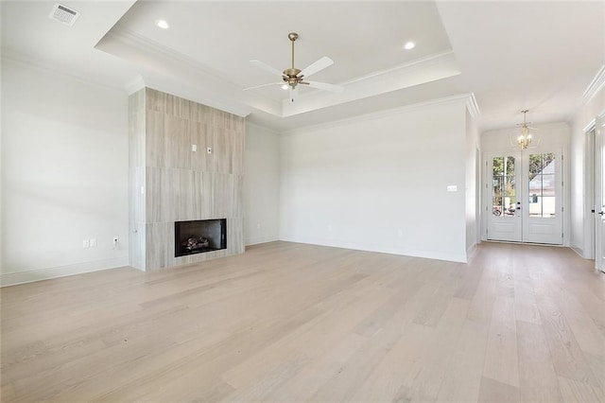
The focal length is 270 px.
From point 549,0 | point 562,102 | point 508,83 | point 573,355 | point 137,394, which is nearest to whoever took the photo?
point 137,394

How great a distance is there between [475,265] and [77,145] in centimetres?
653

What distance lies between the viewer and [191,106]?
15.9 ft

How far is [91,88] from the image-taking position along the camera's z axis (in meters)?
4.21

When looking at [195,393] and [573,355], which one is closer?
[195,393]

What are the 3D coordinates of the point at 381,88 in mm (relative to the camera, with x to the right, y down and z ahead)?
(1361, -1948, 4719)

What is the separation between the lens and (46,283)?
3.58 metres

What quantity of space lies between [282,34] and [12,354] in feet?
13.2

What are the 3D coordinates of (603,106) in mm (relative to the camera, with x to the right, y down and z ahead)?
(4577, -1444, 4160)

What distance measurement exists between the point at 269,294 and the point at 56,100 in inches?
160

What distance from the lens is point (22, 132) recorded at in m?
3.60

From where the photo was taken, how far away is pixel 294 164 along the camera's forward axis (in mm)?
7172

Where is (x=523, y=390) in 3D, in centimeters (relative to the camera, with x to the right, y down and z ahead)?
(126, 107, 156)

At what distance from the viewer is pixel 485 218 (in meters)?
7.41

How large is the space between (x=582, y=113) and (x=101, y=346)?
8.23 metres

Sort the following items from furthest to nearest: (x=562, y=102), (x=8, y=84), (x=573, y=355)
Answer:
(x=562, y=102) → (x=8, y=84) → (x=573, y=355)

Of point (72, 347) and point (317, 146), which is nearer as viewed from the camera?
point (72, 347)

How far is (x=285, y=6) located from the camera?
2984mm

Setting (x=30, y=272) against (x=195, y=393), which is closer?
(x=195, y=393)

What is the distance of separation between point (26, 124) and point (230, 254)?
356cm

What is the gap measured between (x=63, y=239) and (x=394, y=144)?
5791mm

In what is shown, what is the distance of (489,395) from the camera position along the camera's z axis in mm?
1515

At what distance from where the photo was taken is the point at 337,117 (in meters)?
6.13
